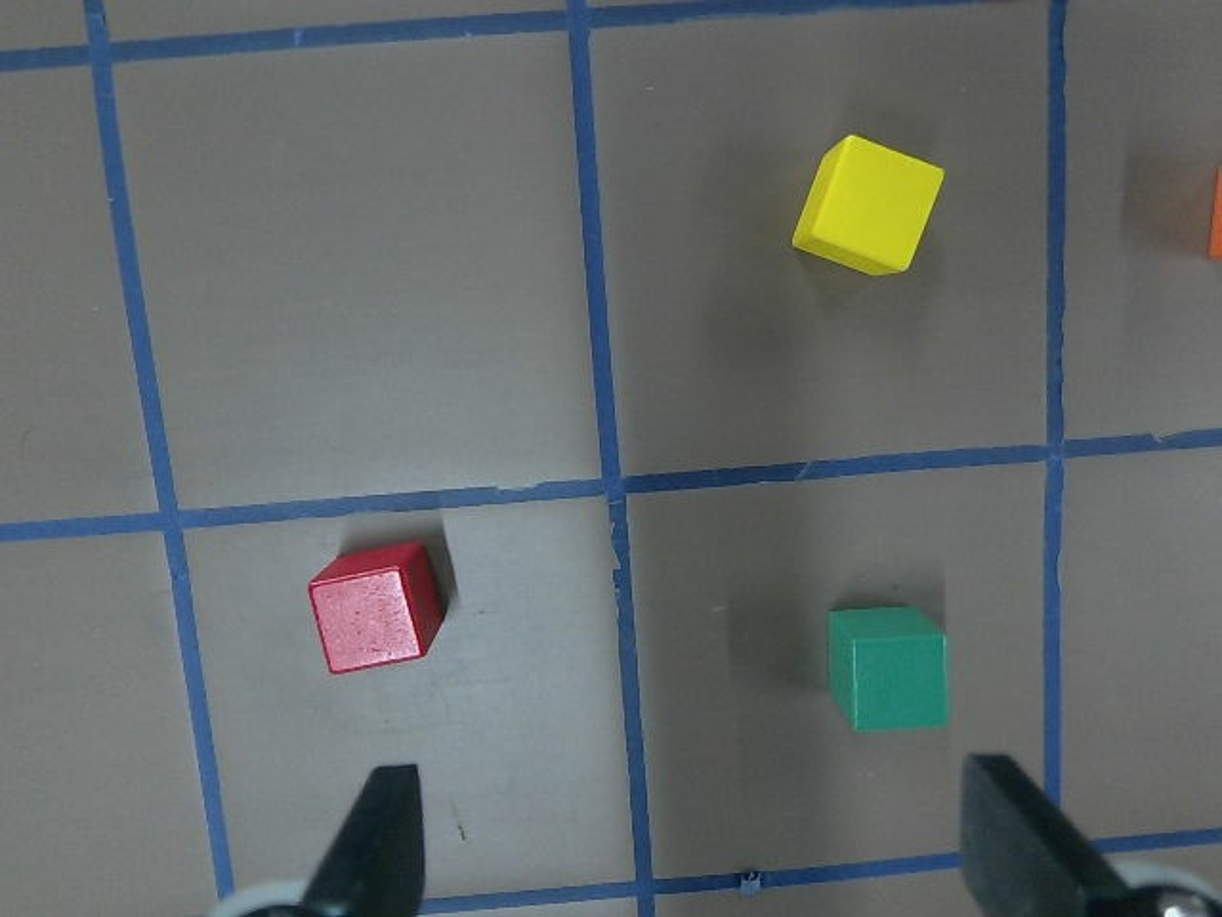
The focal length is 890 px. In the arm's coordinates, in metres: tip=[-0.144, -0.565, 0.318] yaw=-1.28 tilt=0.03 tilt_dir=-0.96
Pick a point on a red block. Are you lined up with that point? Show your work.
Red block: at (379, 612)
Where the gripper would land: (624, 506)
Error right in the image ≈ -0.123 m
Error up in the image ≈ -0.042 m
Image right, in the arm's axes = (cos(yaw), sin(yaw)) = (cos(-1.28), sin(-1.28)) = (0.287, -0.958)
Image up, in the arm's axes = (-sin(yaw), cos(yaw)) = (0.958, 0.287)
Move = error right * image right + error up * image up = -0.123 * (0.287, -0.958) + (-0.042) * (0.958, 0.287) = (-0.076, 0.106) m
New position = tip + move = (-0.144, -0.565) + (-0.076, 0.106) = (-0.220, -0.459) m
Length of the move = sqrt((-0.076)^2 + 0.106^2) = 0.130 m
Lined up (within 0.02 m)? 0.130 >= 0.02, so no
